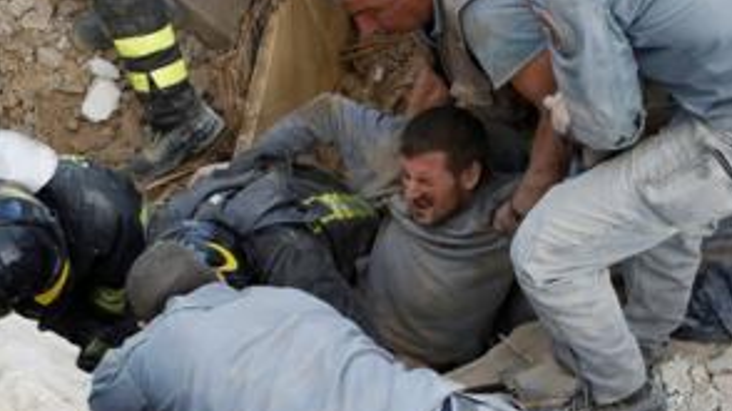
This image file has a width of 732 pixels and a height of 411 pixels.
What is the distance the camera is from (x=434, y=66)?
4.64m

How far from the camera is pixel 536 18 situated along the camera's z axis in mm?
3586

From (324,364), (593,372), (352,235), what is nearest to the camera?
(324,364)

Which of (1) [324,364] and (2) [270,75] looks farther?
(2) [270,75]

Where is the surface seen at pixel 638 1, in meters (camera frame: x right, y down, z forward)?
(0.62, -0.47, 3.16)

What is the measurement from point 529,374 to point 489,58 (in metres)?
1.10

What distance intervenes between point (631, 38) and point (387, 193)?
1.88 meters

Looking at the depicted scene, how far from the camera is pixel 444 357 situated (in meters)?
4.77

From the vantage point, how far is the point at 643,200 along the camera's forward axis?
3.62 m

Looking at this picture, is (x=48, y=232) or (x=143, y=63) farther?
(x=143, y=63)

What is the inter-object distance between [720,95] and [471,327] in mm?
1569

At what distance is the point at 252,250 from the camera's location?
463 cm

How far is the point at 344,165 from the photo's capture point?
16.9 feet

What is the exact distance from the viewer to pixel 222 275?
14.4 ft

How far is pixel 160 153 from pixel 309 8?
31.1 inches

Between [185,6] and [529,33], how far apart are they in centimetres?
215

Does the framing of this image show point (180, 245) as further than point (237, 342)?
Yes

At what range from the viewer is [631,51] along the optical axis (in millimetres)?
3279

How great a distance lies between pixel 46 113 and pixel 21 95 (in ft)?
0.37

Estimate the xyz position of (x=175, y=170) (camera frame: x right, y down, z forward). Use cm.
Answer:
(-74, -14, 544)

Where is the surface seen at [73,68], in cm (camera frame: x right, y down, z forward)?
(-113, -53, 545)

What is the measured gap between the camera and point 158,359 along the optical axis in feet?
11.1

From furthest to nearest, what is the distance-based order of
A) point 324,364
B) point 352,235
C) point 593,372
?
point 352,235
point 593,372
point 324,364
